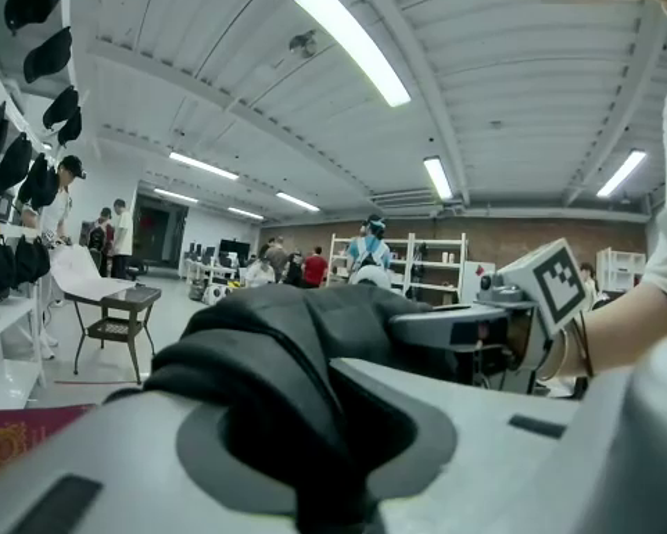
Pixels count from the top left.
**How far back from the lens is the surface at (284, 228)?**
211.2 inches

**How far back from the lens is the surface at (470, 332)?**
6.8 inches

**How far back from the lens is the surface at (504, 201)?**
133.5 inches

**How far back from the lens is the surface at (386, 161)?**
121.9 inches

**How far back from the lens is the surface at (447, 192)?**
117.1 inches

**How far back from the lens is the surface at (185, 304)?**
129.7 inches

